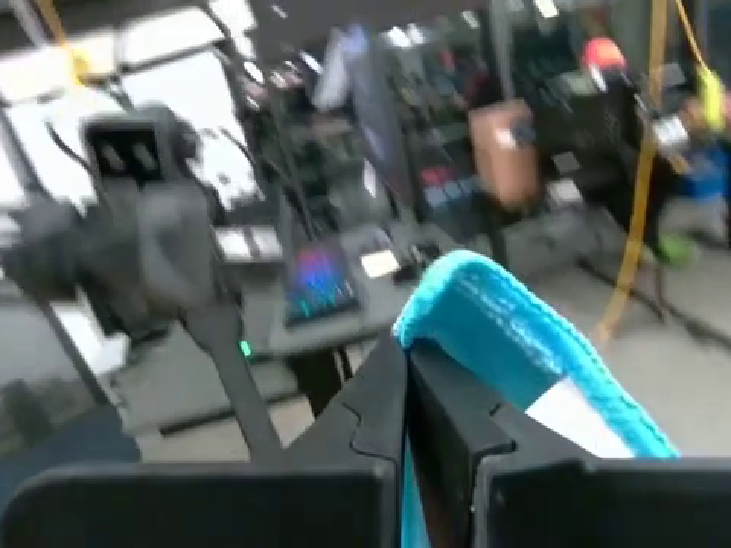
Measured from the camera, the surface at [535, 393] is 9.8cm away.
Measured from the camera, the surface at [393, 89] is 100.4cm away.
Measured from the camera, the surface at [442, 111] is 297.6cm away.
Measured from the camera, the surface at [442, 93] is 295.1cm away.
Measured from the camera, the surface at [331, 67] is 308.9cm away.
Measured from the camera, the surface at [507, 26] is 280.1cm away.
